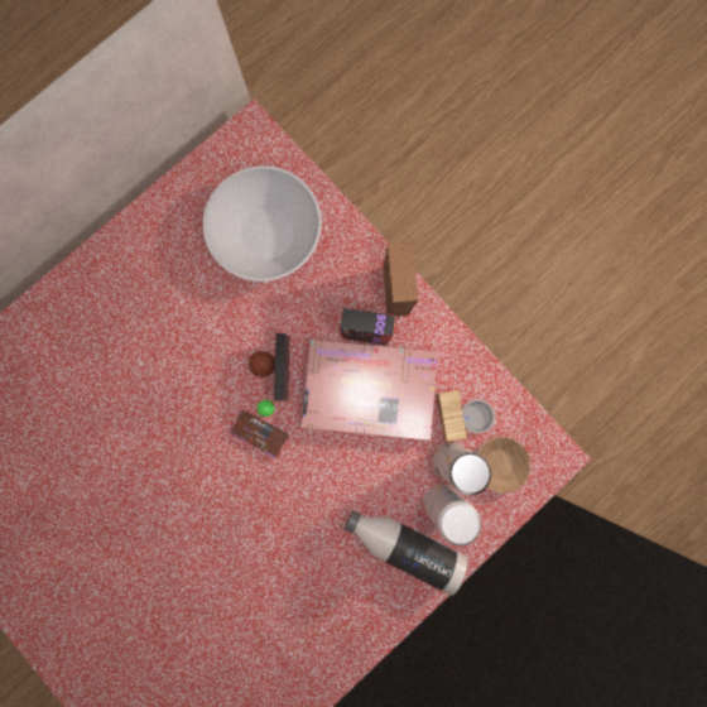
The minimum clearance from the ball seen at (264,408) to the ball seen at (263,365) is 3cm.
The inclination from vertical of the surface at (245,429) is 90 degrees.
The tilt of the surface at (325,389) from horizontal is 0 degrees.
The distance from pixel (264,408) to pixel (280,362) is 8cm.
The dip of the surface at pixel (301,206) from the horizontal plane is 45 degrees.
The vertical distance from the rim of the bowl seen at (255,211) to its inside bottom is 5cm.
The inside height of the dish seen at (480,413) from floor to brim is 1cm.
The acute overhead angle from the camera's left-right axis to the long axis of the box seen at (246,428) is 28 degrees.
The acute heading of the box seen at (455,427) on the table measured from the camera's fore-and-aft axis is 8 degrees.
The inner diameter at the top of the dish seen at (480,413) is 4cm.
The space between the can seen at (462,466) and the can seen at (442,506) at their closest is 1cm.
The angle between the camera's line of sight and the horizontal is 85 degrees.
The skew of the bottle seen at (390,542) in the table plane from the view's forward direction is 62 degrees.
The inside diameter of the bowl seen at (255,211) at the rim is 17cm.
